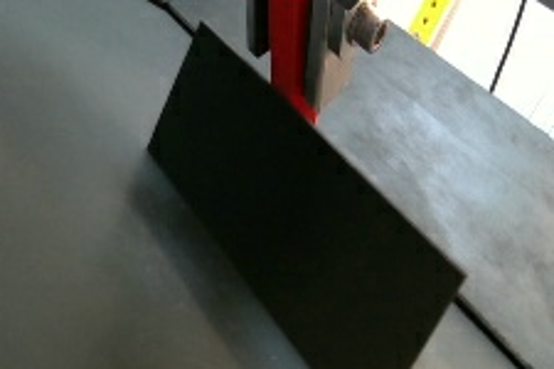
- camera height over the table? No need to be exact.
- 63 mm
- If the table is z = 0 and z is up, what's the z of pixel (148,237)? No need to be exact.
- 0 mm
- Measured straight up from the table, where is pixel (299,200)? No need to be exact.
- 30 mm
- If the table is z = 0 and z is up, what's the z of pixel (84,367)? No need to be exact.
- 0 mm
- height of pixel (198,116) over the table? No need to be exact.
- 24 mm
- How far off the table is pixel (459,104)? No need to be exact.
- 116 mm
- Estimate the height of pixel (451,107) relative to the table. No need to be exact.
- 109 mm
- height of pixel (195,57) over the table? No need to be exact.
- 38 mm
